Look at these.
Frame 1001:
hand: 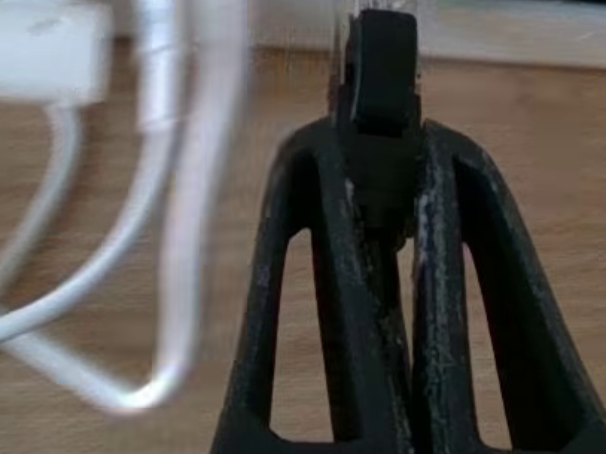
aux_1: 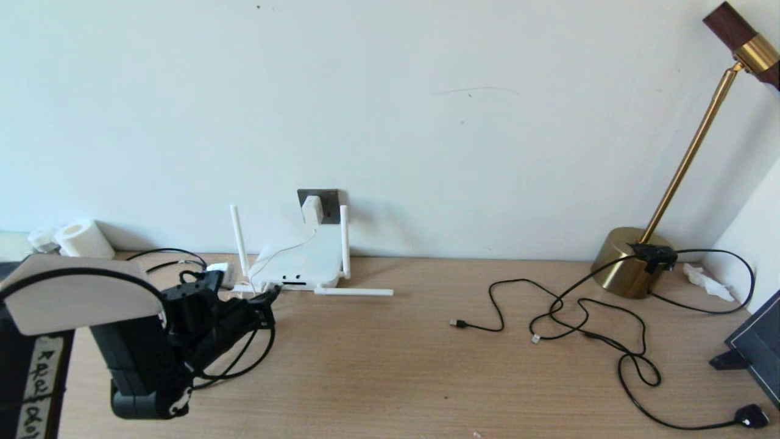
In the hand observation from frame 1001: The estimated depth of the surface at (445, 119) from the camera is 16.3 cm.
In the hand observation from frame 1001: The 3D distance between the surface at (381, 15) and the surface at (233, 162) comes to 4.0 cm.
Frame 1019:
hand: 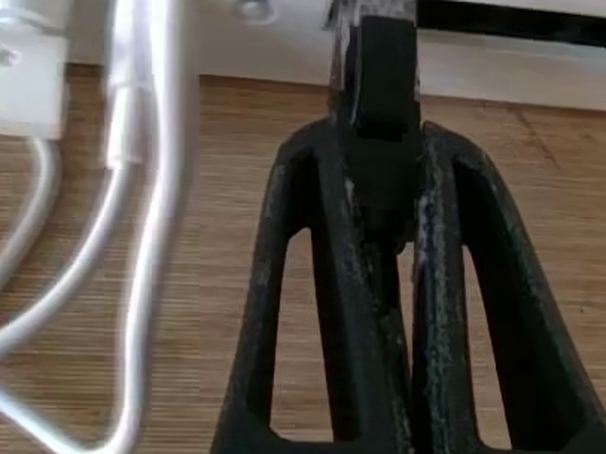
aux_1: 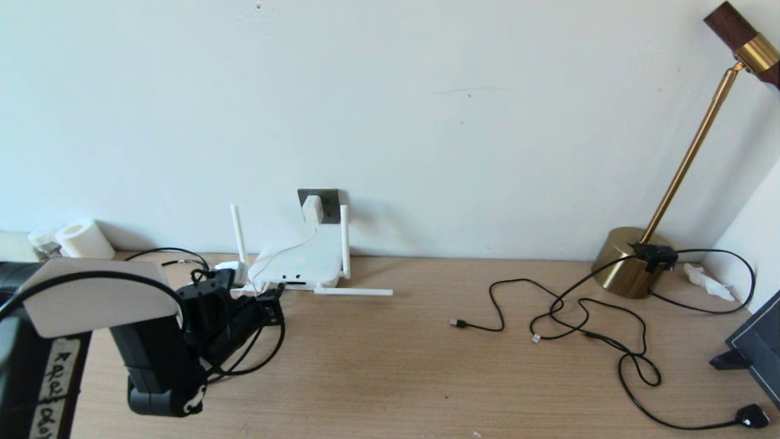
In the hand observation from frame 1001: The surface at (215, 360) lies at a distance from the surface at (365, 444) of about 6.0 cm.
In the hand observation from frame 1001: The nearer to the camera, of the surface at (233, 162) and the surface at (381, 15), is the surface at (381, 15).
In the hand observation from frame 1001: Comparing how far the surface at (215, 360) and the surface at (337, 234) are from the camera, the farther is the surface at (215, 360).
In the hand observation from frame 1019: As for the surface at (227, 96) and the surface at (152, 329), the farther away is the surface at (227, 96).
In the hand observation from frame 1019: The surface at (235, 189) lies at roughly 14.7 cm from the camera.
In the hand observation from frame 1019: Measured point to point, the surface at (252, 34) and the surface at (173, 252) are 3.4 cm apart.
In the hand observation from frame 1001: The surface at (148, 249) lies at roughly 14.4 cm from the camera.
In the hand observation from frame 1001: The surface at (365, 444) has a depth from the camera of 8.4 cm.
